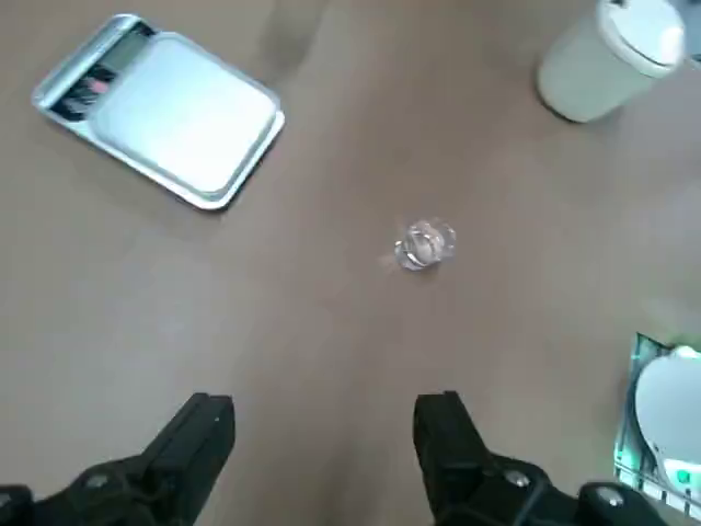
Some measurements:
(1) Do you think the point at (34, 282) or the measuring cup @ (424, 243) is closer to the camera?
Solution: point at (34, 282)
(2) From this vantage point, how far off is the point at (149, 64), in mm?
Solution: 434
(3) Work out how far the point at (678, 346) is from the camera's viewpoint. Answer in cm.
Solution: 59.3
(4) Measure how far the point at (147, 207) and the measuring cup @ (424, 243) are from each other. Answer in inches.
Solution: 11.8
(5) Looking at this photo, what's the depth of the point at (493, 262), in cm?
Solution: 54.5
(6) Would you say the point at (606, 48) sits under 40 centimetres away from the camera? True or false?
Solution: False.
